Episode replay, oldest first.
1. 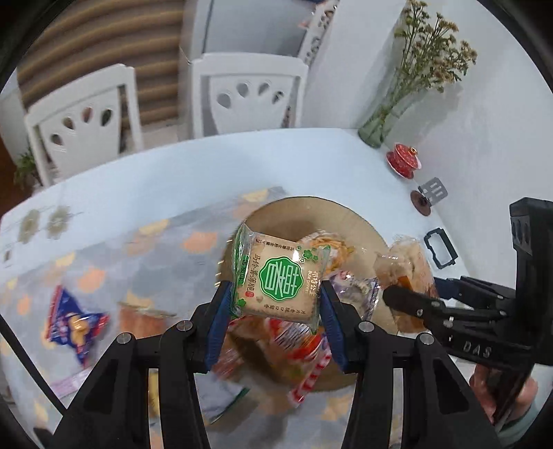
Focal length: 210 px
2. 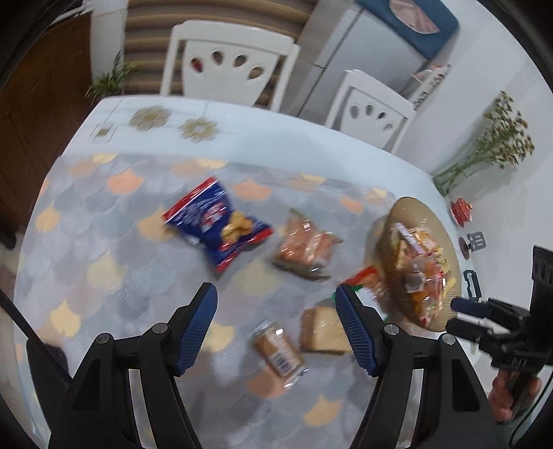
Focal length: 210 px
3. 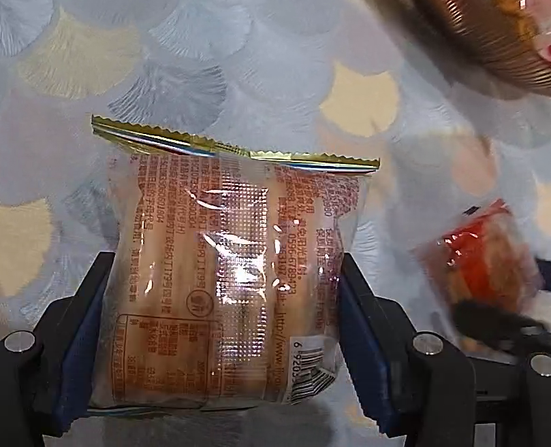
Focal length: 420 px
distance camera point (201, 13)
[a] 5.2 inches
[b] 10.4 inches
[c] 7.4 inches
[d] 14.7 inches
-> [c] 7.4 inches
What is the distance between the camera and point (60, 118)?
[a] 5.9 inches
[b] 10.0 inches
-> [a] 5.9 inches
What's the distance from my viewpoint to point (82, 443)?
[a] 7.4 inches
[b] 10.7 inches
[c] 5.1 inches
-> [c] 5.1 inches
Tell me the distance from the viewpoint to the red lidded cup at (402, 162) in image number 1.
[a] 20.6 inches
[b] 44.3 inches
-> [a] 20.6 inches
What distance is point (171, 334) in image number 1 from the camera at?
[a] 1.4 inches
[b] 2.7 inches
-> [b] 2.7 inches
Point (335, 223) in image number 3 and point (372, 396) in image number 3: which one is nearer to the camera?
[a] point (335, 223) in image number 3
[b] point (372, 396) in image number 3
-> [b] point (372, 396) in image number 3
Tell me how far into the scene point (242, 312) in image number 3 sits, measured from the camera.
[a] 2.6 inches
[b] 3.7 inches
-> [b] 3.7 inches
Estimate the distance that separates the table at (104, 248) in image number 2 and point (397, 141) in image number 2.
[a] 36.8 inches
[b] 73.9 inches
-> [a] 36.8 inches
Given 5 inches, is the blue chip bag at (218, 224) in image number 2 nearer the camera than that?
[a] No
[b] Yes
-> [a] No
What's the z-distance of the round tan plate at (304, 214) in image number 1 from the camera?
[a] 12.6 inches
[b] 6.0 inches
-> [a] 12.6 inches
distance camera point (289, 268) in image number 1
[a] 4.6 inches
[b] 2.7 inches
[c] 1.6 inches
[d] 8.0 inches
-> [a] 4.6 inches
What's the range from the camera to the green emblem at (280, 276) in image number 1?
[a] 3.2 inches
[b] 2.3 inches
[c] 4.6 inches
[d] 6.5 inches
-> [c] 4.6 inches
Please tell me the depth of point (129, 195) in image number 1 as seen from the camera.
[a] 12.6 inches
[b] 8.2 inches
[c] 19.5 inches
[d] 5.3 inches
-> [a] 12.6 inches
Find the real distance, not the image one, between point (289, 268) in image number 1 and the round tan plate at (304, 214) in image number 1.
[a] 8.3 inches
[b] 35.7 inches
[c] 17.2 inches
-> [a] 8.3 inches
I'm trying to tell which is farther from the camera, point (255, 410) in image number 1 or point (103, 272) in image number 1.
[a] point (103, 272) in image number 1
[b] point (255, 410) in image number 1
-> [a] point (103, 272) in image number 1
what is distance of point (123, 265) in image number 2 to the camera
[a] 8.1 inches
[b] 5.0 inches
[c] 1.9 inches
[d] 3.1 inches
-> [a] 8.1 inches
